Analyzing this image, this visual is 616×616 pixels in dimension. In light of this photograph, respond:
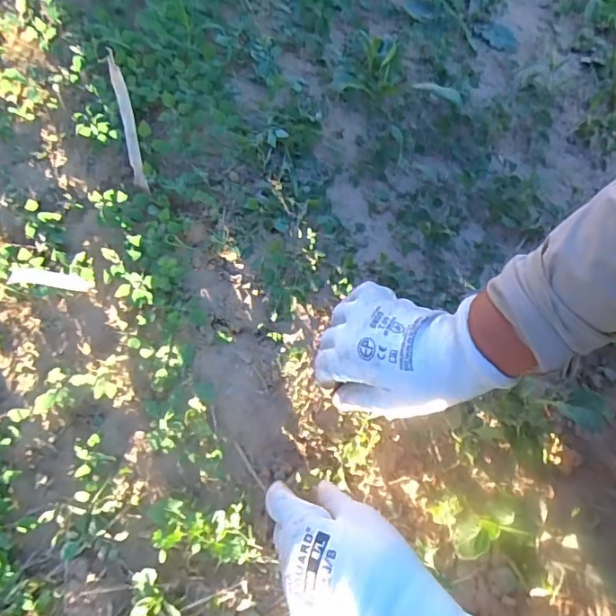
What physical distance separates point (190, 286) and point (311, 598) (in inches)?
11.88

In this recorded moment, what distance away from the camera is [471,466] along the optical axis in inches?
17.74

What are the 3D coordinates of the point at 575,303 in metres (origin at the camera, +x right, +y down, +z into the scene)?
(0.148, -0.003, 0.288)

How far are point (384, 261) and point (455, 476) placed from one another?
7.99 inches

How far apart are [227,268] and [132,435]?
0.587 feet

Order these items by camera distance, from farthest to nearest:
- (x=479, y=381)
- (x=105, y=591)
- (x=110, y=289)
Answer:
(x=110, y=289) → (x=105, y=591) → (x=479, y=381)

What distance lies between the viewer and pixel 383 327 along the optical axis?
37.7 cm

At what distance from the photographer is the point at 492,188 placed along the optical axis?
526mm

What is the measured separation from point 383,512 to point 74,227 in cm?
41.5

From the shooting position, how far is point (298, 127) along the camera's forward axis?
0.543 metres

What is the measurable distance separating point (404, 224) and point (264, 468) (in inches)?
10.37

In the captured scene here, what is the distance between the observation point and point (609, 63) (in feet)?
1.939

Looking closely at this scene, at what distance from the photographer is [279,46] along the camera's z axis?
60.4 cm

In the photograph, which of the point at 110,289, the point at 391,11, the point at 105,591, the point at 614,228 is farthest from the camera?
the point at 391,11

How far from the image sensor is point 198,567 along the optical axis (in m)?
0.423

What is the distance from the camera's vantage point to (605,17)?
60.6 cm

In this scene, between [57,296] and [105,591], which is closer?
[105,591]

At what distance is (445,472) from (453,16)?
19.86 inches

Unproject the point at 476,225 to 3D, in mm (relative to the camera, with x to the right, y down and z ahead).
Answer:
(170, -83, 526)

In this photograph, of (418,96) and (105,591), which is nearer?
(105,591)

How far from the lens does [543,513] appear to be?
0.431 metres

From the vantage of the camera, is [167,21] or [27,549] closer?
[27,549]

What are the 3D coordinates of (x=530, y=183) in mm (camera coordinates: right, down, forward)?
(229, -128, 538)
